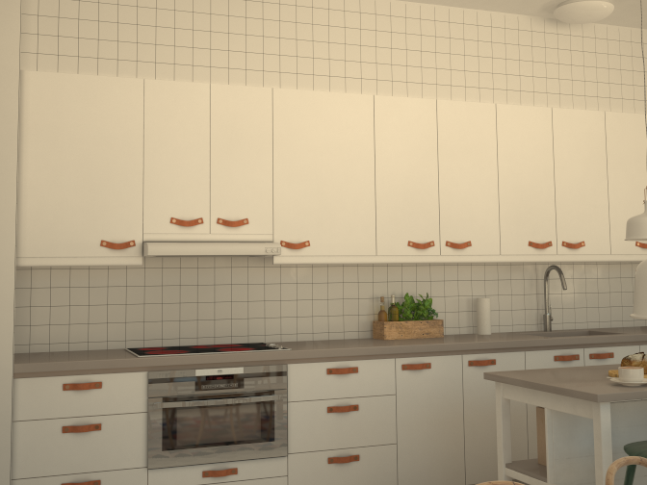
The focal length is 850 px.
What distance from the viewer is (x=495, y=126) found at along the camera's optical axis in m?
5.08

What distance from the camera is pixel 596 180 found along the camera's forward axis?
5.32 meters

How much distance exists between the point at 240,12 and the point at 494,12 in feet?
5.26

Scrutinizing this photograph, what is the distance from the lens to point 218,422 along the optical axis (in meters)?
4.20

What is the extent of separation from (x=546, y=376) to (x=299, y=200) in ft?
5.49

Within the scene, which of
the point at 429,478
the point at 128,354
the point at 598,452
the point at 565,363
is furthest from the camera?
the point at 565,363

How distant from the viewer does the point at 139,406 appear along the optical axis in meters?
4.09

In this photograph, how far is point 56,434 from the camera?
3.96 metres

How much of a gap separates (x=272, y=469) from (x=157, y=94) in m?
1.98

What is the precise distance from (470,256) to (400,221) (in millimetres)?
492

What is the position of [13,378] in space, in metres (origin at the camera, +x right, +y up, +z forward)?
(-1.39, -0.61, 3.90)

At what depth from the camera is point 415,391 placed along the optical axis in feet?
15.0

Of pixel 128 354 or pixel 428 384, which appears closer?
pixel 128 354

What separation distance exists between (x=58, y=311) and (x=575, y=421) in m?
2.64

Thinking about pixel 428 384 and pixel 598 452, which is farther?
pixel 428 384

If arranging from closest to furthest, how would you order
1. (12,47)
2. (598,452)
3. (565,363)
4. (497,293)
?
(598,452) < (12,47) < (565,363) < (497,293)

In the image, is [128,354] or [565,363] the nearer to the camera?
[128,354]

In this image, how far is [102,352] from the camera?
14.4 feet

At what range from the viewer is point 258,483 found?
4267 millimetres

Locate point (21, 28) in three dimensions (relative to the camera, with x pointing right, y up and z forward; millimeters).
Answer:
(-1484, 1054, 4187)

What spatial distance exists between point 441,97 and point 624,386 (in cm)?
225

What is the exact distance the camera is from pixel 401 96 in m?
4.88

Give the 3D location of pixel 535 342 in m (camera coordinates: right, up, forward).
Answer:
(1.20, -0.56, 4.81)
